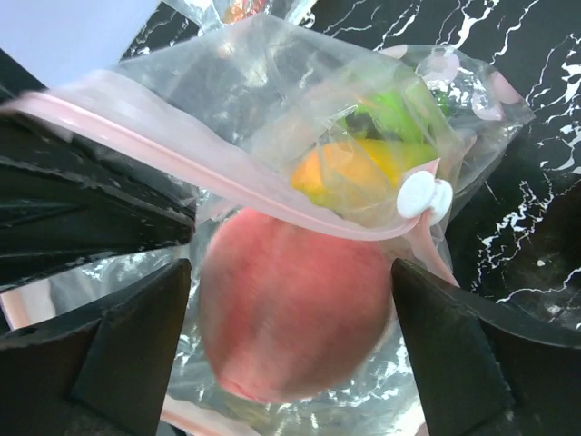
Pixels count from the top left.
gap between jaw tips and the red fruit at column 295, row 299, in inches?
1.0
